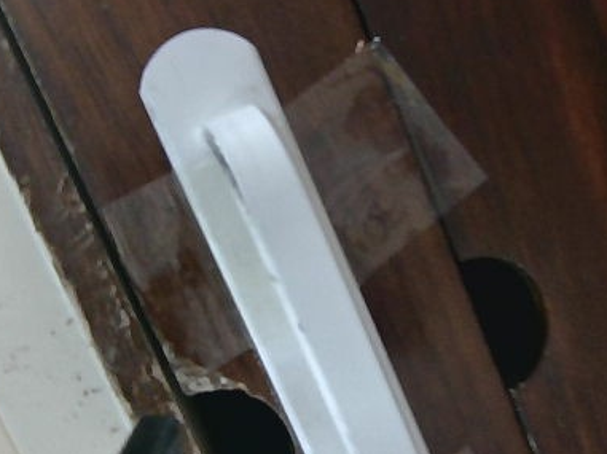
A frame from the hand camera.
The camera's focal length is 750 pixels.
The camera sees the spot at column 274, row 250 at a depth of 16 cm.
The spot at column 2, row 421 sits 19 cm from the camera.
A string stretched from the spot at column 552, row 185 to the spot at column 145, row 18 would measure 12 cm.
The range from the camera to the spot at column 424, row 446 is 18 cm.
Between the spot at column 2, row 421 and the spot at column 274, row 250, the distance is 9 cm.
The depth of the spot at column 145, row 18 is 19 cm.
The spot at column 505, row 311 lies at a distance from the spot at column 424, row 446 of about 5 cm.
